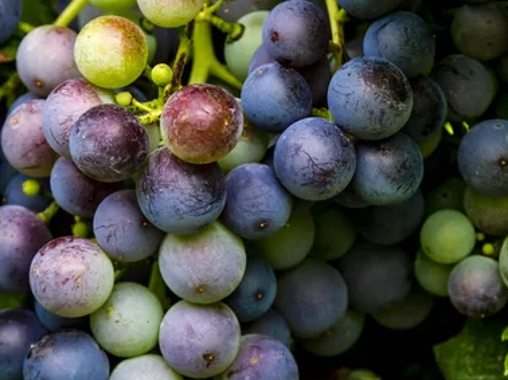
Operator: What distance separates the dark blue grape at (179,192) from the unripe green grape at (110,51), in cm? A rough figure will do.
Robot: 3 cm.
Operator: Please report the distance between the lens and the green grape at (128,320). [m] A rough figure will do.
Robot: 0.23 m.
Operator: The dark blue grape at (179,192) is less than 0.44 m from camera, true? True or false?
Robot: True.
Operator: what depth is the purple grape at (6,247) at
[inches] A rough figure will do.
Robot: 9 in.
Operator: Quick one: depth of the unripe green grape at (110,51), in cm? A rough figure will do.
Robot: 23 cm.
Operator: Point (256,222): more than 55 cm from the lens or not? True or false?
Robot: False.
